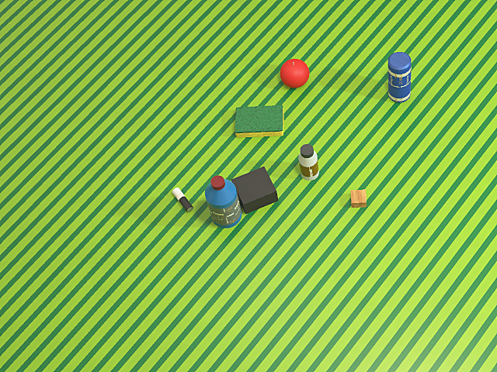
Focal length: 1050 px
Depth reading at the surface at (2, 208)? Roughly is fine. Tell me briefly.

I'd estimate 2.5 m.

Quick check: how far is the surface at (301, 162) from the can @ (399, 77)? Roughly is fine. Tell me briefly.

I'd say 0.3 m.

More than 2 m between the camera and the surface at (36, 187)? True or false?

true

Report the depth value at the bottle @ (308, 163). Roughly is fine. Tell me briefly.

It's roughly 2.3 m from the lens.

Checking: how far is the block @ (358, 198) from my camera right now? Roughly is fine. Tell me briefly.

About 2.3 m from the camera.

